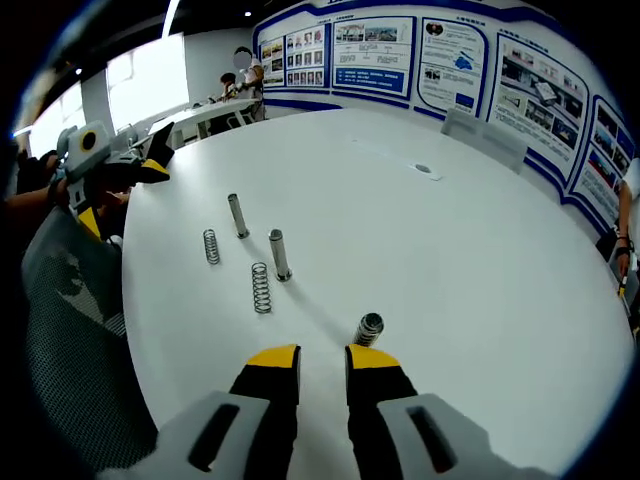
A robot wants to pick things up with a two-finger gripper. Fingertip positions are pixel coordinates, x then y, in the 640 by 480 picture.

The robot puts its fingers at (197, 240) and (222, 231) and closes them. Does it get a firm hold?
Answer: Yes

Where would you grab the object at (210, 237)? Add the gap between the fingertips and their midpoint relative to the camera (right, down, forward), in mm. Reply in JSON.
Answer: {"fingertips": [[200, 247], [221, 239]], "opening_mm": 29, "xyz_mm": [-142, -4, 239]}

